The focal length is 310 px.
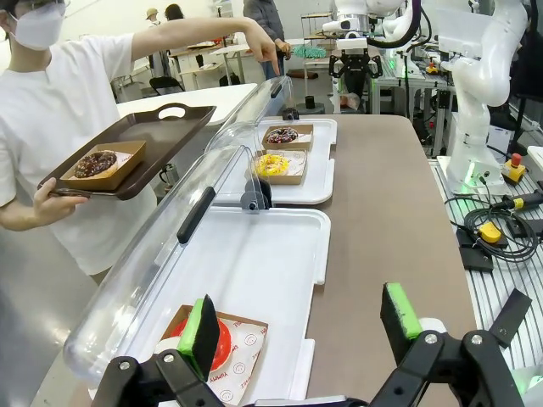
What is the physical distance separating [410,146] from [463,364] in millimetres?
846

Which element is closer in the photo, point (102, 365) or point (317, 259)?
point (102, 365)

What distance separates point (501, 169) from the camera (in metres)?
0.845

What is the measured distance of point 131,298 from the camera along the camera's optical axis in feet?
0.992

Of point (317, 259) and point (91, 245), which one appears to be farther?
point (91, 245)

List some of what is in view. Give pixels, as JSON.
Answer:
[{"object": "red donut", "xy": [223, 344]}]

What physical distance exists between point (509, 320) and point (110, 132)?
0.976 meters

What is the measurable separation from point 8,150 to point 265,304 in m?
0.575

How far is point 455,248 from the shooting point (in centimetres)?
49.7

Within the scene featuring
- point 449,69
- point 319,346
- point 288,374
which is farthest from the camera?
point 449,69

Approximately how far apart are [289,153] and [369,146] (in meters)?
0.236

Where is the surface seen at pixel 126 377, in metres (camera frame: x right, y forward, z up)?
(-0.045, 0.079, -0.054)

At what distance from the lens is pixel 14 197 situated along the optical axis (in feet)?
1.548

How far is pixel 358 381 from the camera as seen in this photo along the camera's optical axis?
34.8cm

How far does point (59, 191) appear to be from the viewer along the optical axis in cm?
46.2

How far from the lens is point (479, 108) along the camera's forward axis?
2.379 ft

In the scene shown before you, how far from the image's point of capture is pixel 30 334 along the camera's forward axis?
4.620 ft

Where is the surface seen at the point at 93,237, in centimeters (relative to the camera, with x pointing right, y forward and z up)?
(-43.1, 66.4, -7.4)
